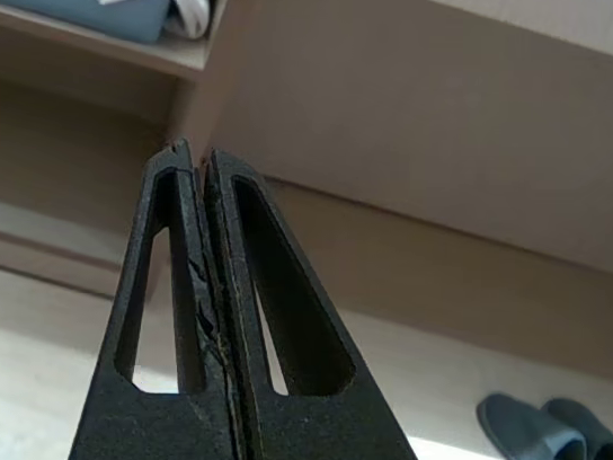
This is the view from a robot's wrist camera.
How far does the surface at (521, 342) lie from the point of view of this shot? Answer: 1.51 m
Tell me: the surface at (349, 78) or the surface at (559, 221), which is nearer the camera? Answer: the surface at (349, 78)
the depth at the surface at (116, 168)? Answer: 1.32 m
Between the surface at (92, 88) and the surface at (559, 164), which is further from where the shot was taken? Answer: the surface at (559, 164)
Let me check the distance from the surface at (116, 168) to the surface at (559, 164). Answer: 0.95 m
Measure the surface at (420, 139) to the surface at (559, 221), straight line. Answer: 0.39 m
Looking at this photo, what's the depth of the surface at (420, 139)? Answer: 1.63 m
